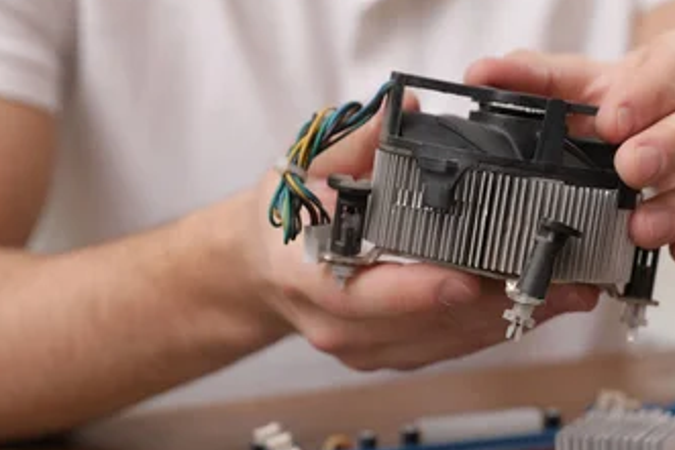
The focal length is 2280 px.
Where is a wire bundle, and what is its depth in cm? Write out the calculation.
Pixel: (304, 159)
Edge pixels: (276, 227), (388, 82)
Span in the image = √((388 - 276)² + (227 - 82)²) = 183 px
Real span ≈ 5.8 cm
Distance = focal length · real span / span in the image = 2280 · 5.8 / 183 = 72.3 cm
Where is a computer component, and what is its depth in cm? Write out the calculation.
Pixel: (482, 196)
Edge pixels: (290, 155), (657, 253)
Span in the image = √((657 - 290)² + (253 - 155)²) = 380 px
Real span ≈ 11.3 cm
Distance = focal length · real span / span in the image = 2280 · 11.3 / 380 = 67.8 cm
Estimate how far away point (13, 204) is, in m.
0.962
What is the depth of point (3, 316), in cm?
89.9
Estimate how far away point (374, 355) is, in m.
0.789
